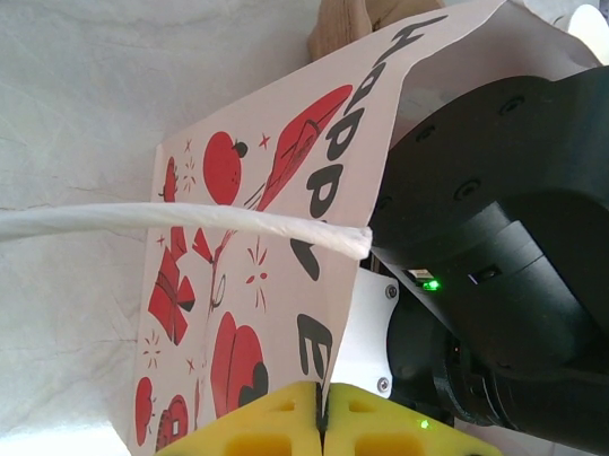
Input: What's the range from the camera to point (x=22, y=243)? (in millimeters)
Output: Its depth is about 263 millimeters.
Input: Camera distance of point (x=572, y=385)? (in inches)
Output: Depth: 4.9 inches.
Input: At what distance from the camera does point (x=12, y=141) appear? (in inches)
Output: Roughly 10.3 inches.
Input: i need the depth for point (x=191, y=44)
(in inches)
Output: Around 12.8 inches.
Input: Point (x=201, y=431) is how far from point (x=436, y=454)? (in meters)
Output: Somewhere around 0.036 meters.
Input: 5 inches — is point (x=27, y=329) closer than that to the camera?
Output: Nope
